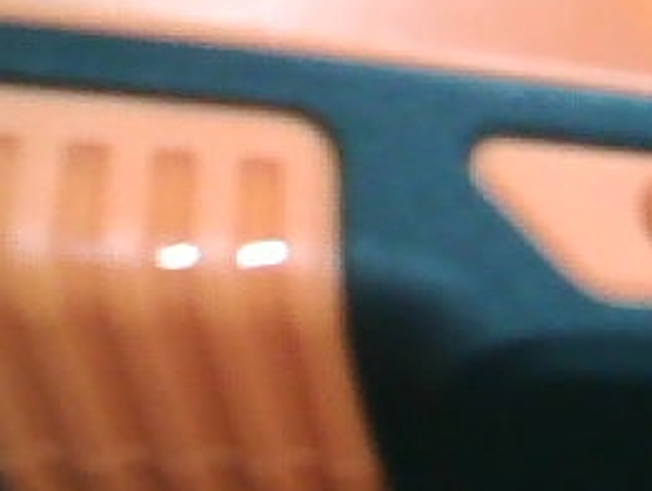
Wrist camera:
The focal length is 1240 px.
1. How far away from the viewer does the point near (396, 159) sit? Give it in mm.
~61 millimeters
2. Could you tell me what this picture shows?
It is a blurry close-up of an orange, grooved surface beside a dark teal part, with more orange at the top and right.
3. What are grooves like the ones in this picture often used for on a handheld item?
Often for better grip.
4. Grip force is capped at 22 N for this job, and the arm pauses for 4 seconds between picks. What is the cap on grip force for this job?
22 N
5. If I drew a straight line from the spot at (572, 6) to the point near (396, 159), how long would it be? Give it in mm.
~16 millimeters
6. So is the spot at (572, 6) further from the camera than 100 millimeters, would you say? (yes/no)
No
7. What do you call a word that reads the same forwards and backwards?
It is called a palindrome.
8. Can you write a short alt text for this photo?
Blurry close-up of orange and dark teal surfaces with grooves and two bright glints.
